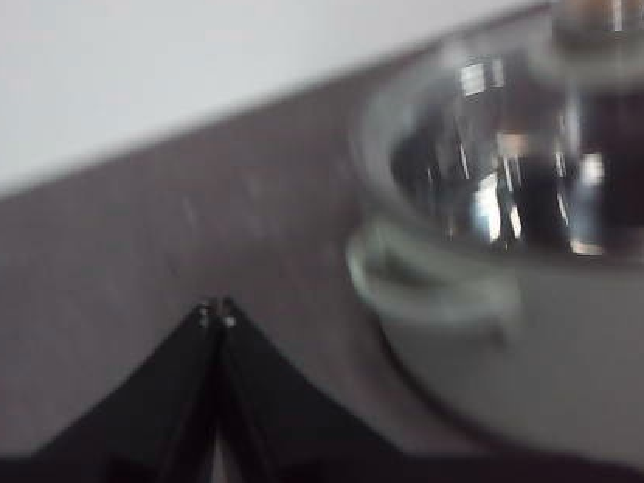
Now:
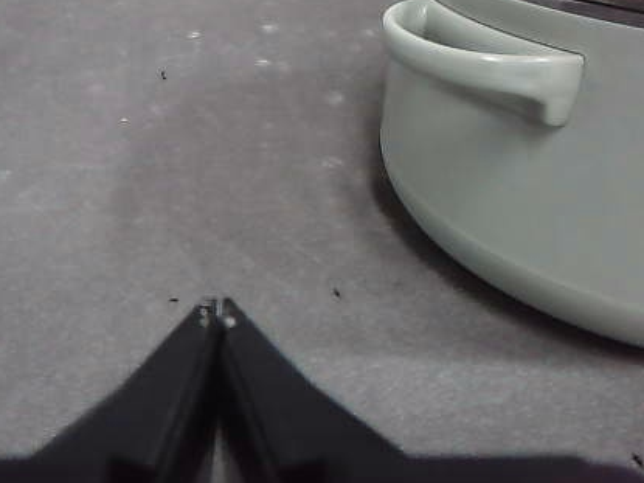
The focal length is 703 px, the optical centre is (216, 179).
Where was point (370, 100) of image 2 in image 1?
hidden
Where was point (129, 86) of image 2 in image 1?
[146, 289]
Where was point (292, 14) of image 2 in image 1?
[272, 168]
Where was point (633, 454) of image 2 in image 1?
out of view
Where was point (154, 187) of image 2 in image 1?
hidden
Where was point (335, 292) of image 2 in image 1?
out of view
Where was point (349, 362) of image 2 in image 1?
out of view
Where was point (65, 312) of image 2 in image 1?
out of view
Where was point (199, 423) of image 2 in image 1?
on the gripper
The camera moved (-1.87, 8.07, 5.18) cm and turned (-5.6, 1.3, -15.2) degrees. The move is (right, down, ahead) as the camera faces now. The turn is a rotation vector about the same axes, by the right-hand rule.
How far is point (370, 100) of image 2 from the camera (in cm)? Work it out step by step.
In image 1: hidden, so can't triangulate
Estimated depth ≈ 46.7 cm
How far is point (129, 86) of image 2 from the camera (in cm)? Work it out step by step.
In image 1: (146, 289)
Lens distortion: small
With the camera's turn undone = (146, 289) rotated by (5.6, -1.3, 15.2) degrees = (113, 196)
Shift in y = 196 - 86 = 110 px
Pixels from centre = 196 - 179 = 17 px
Depth = (focal length * move down - pixels from centre * move ahead) / shift = (703 * 8.07 - 17 * 5.18) / 110 = (5673.21 - 88.06) / 110 = 5585.15 / 110 = 50.8 cm
